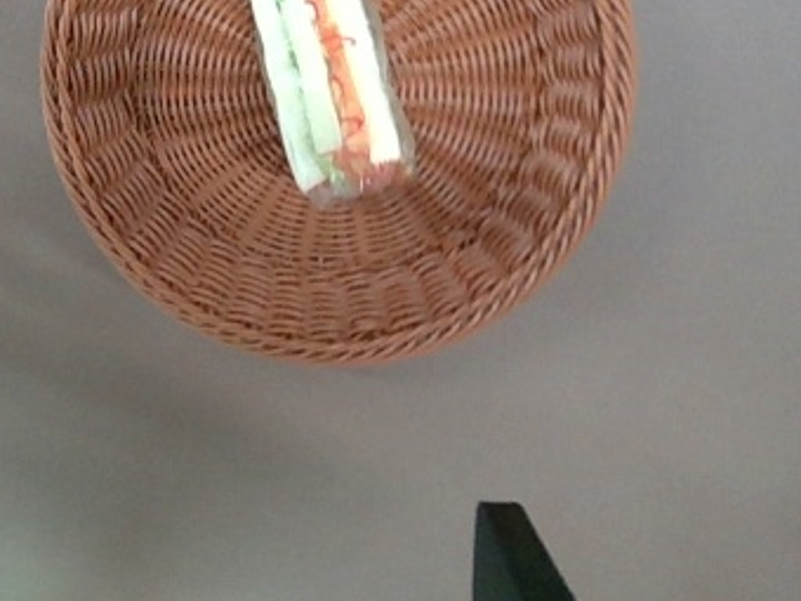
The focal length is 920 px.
Is the pixel column number of the round reddish-brown wicker basket at [135, 187] lower than that of the image's centre column? Answer in JSON.
Answer:
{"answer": "yes"}
Suppose someone pokes the round reddish-brown wicker basket at [135, 187] so it slides left in the picture; does it go away from the centre or toward the centre of the frame? Answer in JSON.
Answer:
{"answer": "away from the centre"}
